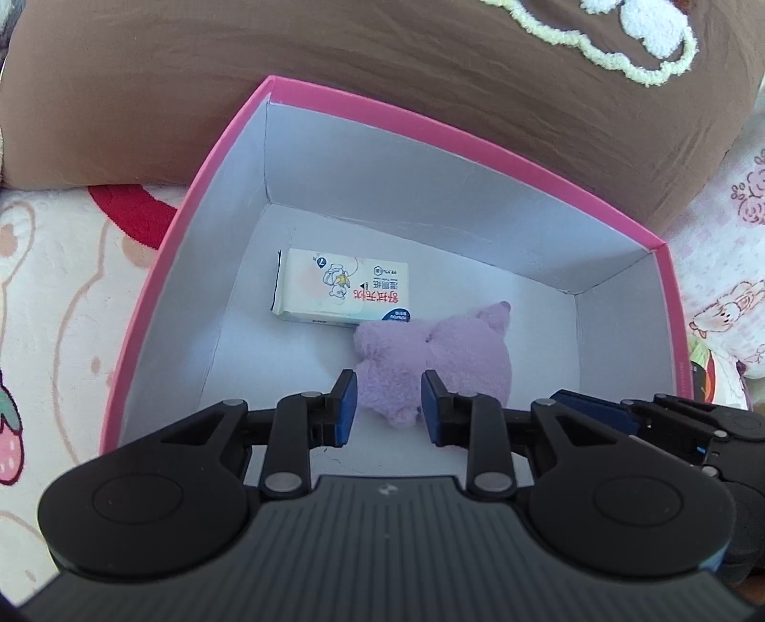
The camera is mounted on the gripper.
Would choosing the white tissue pack seen at (320, 288) be an error if the request was for whichever of the white tissue pack seen at (320, 288) and the lilac plush toy seen at (466, 348) is further right in the image?
Answer: Yes.
Suppose the white tissue pack seen at (320, 288) was accidentally set down in the lilac plush toy seen at (466, 348)'s spot. To return it, should it go left or right in this view?
Answer: Left.
